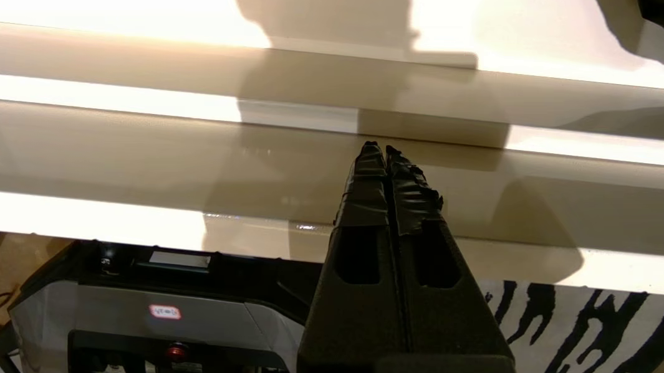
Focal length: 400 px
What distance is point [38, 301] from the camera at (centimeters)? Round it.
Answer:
46
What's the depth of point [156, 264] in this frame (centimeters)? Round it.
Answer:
47
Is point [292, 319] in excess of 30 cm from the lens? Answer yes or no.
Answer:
Yes
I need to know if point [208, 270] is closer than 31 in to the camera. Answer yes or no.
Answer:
Yes
